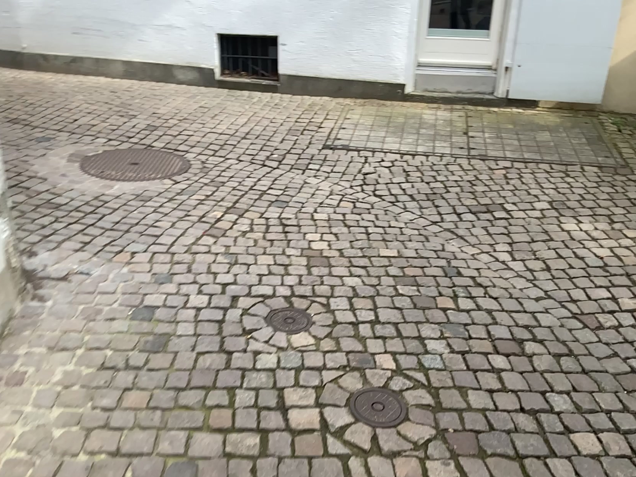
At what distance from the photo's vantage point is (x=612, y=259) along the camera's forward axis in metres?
3.16

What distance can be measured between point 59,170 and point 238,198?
130 centimetres

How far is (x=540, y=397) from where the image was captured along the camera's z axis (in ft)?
7.15

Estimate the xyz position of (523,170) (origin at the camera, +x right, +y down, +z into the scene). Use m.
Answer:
(1.44, -0.48, 4.32)

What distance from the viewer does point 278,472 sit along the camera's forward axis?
1.80 m

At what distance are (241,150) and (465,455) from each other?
10.8 ft

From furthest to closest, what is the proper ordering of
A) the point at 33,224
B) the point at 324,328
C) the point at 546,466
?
the point at 33,224
the point at 324,328
the point at 546,466

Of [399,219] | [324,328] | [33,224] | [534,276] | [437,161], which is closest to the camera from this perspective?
[324,328]

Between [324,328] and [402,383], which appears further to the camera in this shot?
[324,328]

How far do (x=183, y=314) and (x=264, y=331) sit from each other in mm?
354

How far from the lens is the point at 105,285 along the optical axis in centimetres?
270

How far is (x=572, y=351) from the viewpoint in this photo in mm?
2445

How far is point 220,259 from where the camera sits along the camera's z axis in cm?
299

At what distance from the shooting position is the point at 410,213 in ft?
12.0

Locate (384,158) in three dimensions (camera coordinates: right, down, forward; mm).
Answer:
(498, -595, 4557)

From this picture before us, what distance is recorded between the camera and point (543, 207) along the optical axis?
3.75m

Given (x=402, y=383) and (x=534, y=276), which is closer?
(x=402, y=383)

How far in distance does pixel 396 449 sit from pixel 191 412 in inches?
26.3

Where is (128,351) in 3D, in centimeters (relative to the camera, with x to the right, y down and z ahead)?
(-71, 42, 228)

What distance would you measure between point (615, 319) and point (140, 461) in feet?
6.64

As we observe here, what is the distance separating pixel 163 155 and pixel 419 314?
2590mm

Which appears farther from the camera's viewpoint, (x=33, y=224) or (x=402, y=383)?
(x=33, y=224)

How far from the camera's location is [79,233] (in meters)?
3.16
